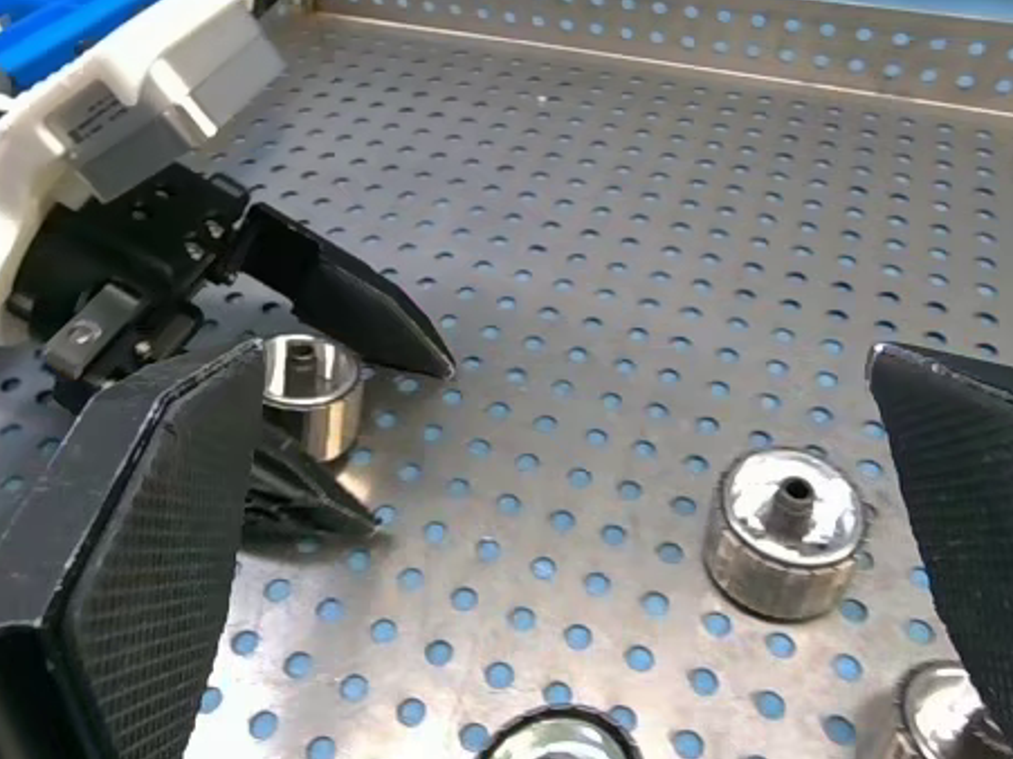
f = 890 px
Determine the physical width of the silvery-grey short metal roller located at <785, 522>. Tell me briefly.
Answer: About 1.3 in.
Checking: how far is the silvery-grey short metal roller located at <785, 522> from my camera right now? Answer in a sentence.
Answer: I'd say 8.0 in.
